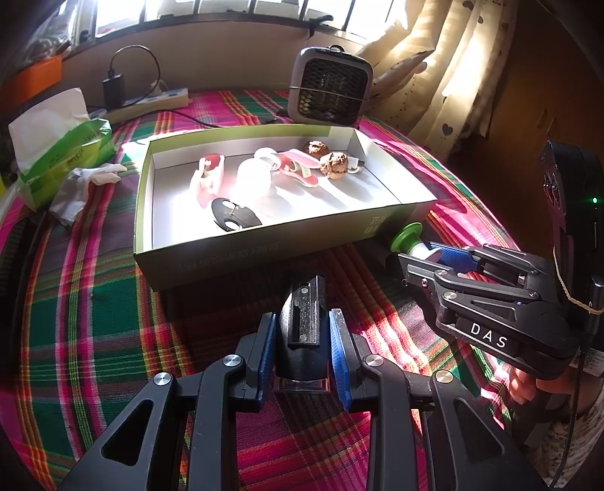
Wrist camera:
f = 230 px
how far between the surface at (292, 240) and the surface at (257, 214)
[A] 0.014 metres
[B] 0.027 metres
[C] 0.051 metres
[C] 0.051 metres
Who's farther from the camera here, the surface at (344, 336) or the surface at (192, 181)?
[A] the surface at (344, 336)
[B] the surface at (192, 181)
[B] the surface at (192, 181)
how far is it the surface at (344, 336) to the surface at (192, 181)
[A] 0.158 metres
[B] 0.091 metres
[A] 0.158 metres
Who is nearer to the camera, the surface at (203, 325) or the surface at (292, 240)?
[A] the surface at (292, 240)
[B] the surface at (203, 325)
[B] the surface at (203, 325)
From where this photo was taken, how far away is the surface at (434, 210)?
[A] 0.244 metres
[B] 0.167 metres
[A] 0.244 metres
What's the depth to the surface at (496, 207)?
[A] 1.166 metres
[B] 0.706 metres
[B] 0.706 metres
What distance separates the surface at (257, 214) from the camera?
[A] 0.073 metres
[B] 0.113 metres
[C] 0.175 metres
[C] 0.175 metres
